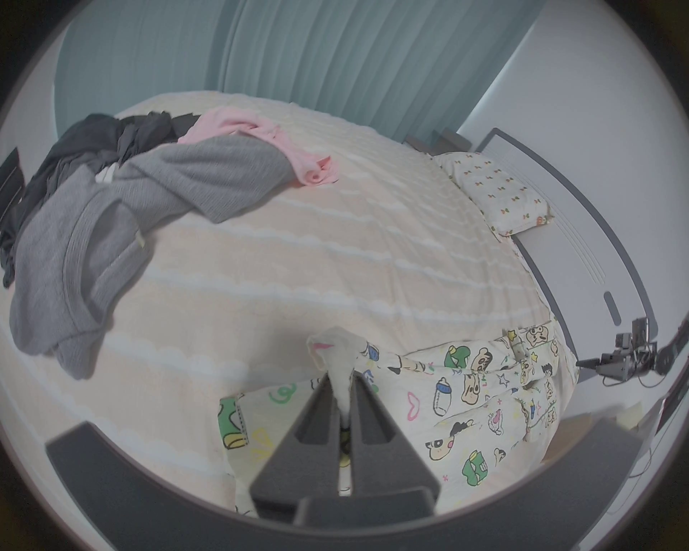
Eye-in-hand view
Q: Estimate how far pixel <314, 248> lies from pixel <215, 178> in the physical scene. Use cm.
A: 14.8
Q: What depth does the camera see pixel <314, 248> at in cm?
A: 22.4
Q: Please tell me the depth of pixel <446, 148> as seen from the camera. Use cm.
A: 114.1
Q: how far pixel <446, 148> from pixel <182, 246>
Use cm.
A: 166.8
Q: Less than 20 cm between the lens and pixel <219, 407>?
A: yes
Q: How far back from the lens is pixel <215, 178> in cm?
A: 17.5
